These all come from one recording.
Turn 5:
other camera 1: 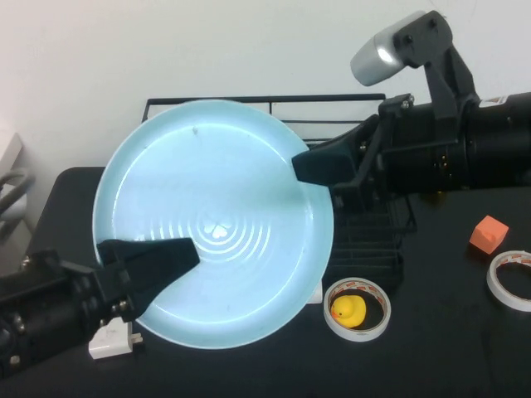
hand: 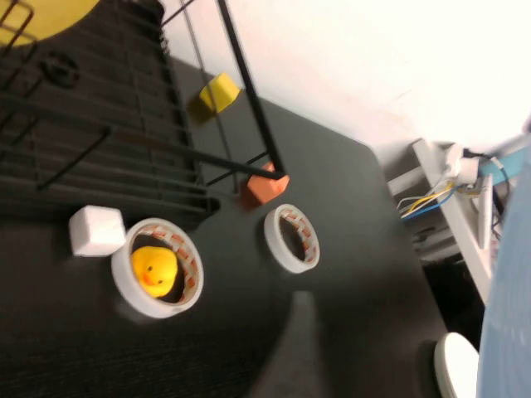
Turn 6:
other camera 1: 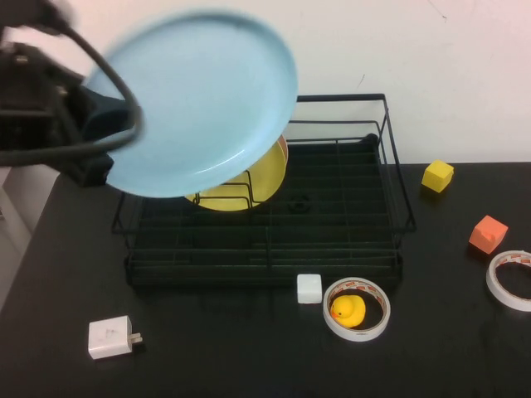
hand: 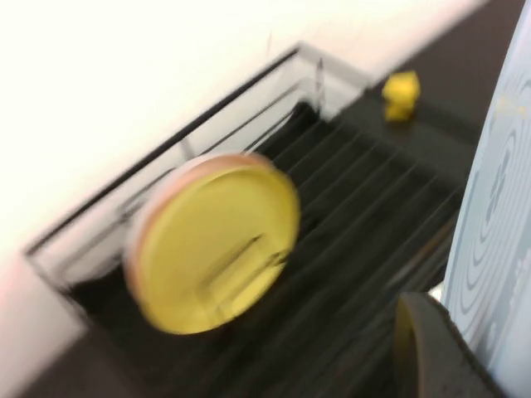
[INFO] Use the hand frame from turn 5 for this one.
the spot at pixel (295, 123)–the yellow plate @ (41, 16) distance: 57 centimetres.
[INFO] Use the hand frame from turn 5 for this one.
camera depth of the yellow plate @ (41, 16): 41 centimetres.
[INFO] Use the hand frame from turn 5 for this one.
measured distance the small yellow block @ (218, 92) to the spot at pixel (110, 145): 23 centimetres.
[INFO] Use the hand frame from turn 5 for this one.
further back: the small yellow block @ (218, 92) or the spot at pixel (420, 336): The spot at pixel (420, 336).
